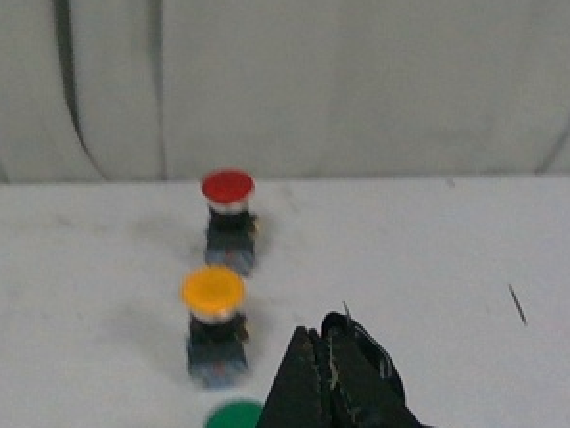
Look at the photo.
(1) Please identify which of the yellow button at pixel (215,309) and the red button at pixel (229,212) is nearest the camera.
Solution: The yellow button.
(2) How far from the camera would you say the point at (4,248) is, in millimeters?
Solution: 609 mm.
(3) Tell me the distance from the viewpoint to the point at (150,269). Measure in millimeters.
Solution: 592 mm.
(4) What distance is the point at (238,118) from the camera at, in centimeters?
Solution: 64 cm.
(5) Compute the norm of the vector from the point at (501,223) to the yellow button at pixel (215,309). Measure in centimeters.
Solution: 30 cm.
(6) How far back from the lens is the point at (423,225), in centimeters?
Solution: 64 cm.
